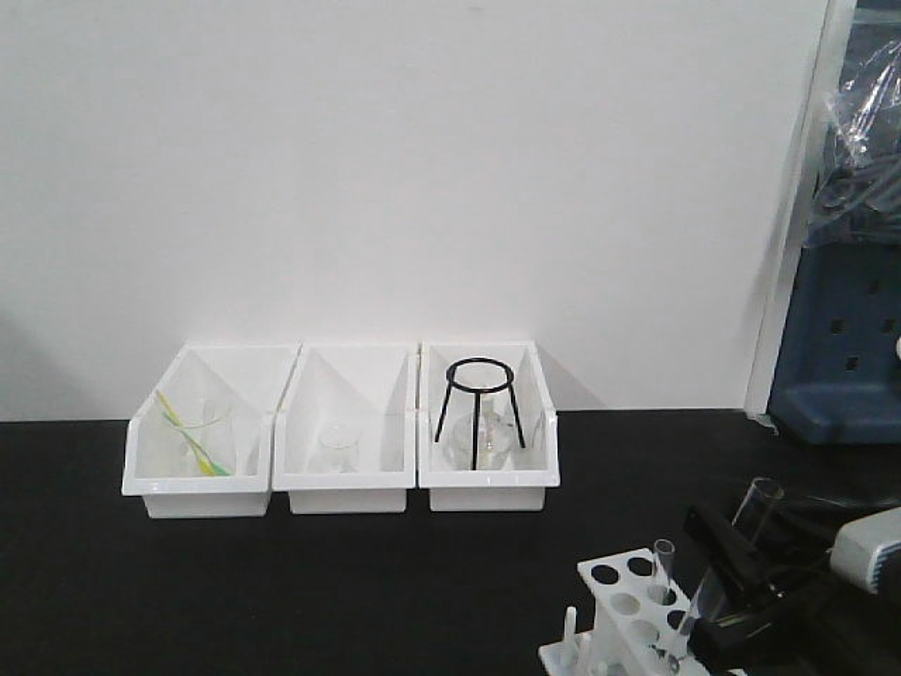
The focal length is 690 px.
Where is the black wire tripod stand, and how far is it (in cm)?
(477, 376), 94.5 cm
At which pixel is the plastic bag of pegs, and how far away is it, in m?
(858, 199), 0.773 m
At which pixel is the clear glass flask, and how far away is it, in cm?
(497, 440), 87.4 cm
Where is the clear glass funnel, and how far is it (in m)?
(213, 442), 0.908 m
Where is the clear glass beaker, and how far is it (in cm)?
(338, 441), 90.2 cm
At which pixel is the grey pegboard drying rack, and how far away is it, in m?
(836, 380), 0.944 m
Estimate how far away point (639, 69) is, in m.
0.81
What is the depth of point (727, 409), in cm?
99.7
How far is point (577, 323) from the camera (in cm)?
93.3
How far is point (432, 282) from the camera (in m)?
0.91
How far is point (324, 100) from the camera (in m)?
0.81
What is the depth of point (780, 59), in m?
0.81
